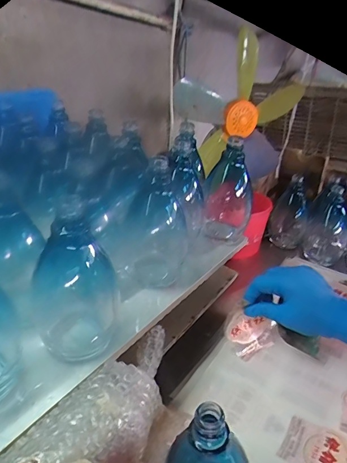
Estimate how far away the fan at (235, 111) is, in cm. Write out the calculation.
Endpoints: (203, 171), (304, 85)
True span: about 27.2 cm
Apparent span = sqrt((304 - 203)^2 + (171 - 85)^2) = 133 px
Focal length: about 360 px
Depth = focal length * true span / apparent span = 360 * 27.2 / 133 = 73.6 cm
